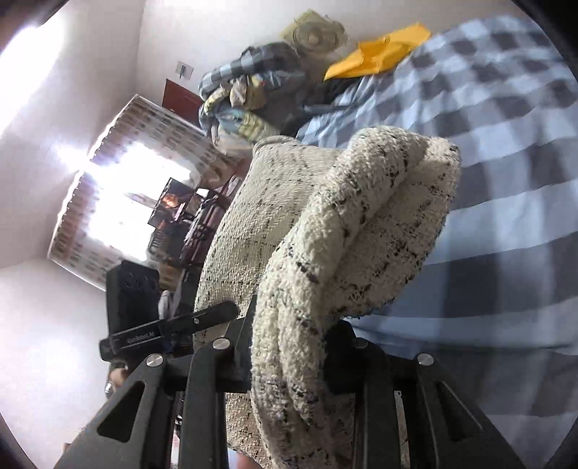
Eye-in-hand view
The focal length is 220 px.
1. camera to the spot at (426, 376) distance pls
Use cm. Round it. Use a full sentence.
Along the camera's viewing axis, the spot at (426, 376) is 5 cm out.
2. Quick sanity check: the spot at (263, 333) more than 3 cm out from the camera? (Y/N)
Y
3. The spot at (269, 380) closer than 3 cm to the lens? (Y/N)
N
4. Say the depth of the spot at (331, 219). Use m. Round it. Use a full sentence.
The spot at (331, 219) lies at roughly 0.07 m from the camera.
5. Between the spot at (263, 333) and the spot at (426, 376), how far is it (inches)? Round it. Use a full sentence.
A straight line from the spot at (426, 376) to the spot at (263, 333) would be 2 in long.
